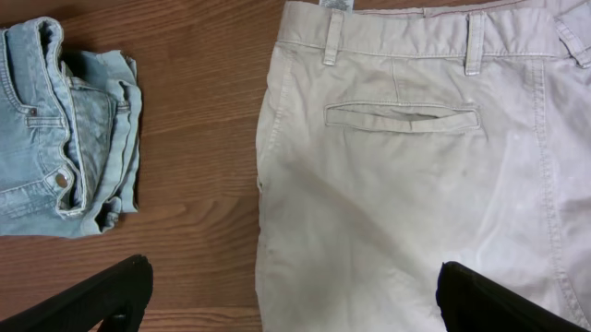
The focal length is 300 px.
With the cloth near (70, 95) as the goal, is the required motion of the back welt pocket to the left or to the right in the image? left
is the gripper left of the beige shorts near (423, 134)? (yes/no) yes
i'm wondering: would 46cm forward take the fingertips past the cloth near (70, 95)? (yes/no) yes
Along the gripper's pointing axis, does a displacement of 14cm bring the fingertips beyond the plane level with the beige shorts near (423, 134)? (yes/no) no
